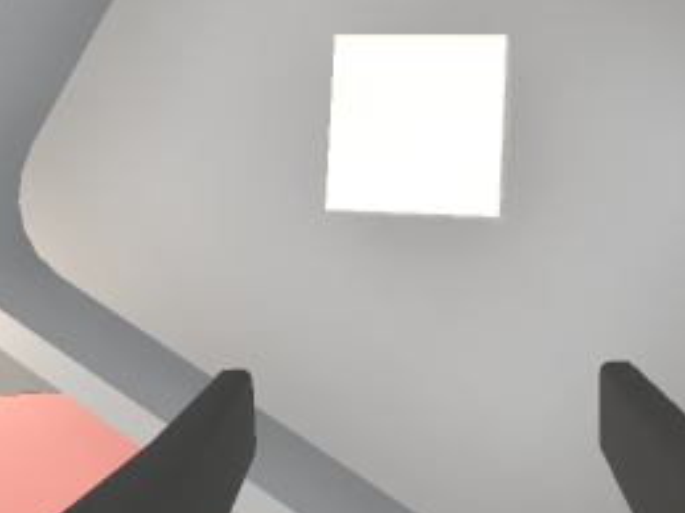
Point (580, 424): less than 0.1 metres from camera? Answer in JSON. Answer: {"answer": false}
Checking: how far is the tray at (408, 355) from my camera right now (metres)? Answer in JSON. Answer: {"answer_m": 0.214}
